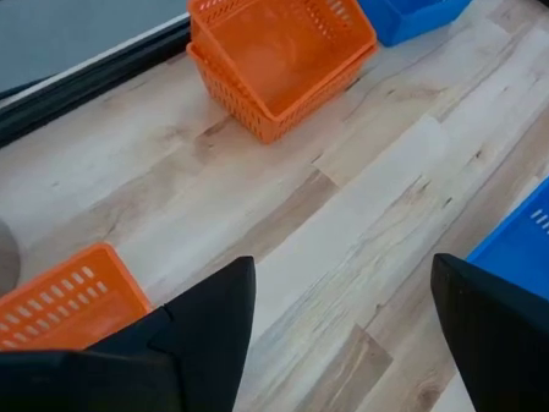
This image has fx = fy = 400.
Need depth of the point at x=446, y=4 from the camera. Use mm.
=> It's roughly 443mm from the lens.
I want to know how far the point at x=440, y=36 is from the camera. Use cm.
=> It's roughly 49.2cm from the lens.
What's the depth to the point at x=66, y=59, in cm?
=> About 149.2cm.
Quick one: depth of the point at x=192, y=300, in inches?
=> 3.1in, roughly.
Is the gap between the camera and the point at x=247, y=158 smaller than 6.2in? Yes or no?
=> No
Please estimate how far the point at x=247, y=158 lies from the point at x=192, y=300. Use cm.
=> It comes to 30.8cm.
